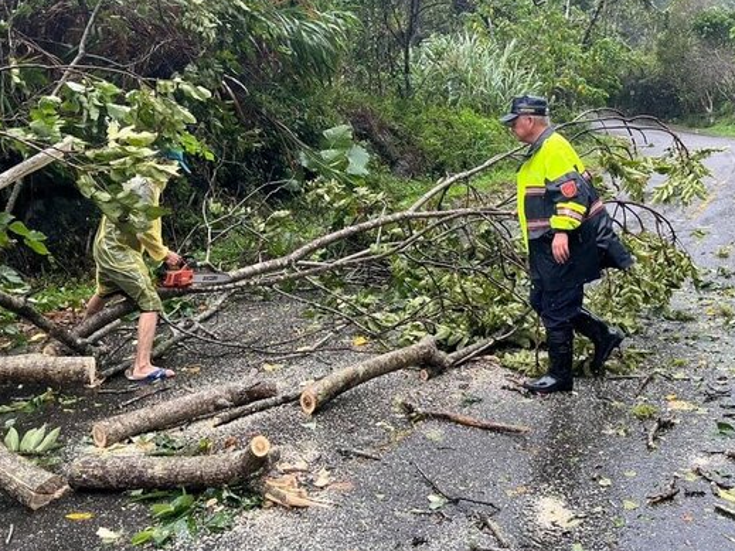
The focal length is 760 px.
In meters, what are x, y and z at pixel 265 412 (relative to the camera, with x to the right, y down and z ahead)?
(-0.56, 0.77, 4.35)

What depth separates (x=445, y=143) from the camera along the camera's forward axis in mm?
13383

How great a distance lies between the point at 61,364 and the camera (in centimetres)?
369

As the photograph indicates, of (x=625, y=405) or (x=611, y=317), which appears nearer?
(x=625, y=405)

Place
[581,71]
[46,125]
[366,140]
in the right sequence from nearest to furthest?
1. [46,125]
2. [366,140]
3. [581,71]

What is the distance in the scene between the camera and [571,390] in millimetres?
4665

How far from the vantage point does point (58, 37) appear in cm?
774

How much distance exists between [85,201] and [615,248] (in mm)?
5271

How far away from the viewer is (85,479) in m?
3.53

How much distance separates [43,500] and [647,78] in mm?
37896

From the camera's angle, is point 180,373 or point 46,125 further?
point 180,373

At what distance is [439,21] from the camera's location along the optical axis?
20.1 m

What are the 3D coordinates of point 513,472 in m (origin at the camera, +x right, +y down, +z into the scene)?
(0.71, 0.95, 3.66)

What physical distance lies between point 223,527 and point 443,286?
3015 millimetres

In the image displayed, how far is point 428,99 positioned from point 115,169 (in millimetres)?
12044

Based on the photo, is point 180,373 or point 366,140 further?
point 366,140

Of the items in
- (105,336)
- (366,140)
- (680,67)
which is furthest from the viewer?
(680,67)

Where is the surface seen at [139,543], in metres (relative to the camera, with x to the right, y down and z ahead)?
(-0.91, 1.07, 3.18)

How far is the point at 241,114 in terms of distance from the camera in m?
8.84

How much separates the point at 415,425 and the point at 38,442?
1903mm

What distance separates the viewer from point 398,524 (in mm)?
3252

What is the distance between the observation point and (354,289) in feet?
23.3

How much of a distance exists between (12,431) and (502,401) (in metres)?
2.61
